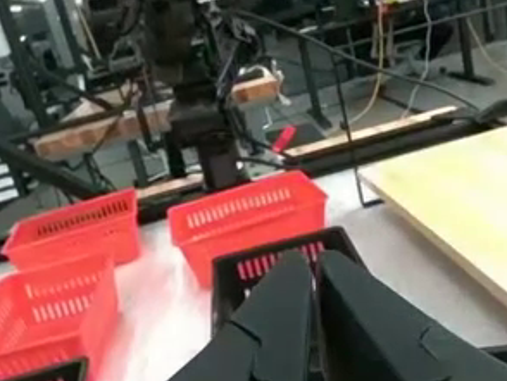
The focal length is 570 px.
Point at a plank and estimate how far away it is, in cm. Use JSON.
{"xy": [500, 192], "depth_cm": 48.3}
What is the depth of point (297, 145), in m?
0.849
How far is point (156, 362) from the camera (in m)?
0.441
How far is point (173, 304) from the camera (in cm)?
52.5
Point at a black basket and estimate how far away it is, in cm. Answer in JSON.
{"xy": [240, 268], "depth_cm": 45.7}
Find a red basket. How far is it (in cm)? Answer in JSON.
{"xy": [231, 233], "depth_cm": 53.0}
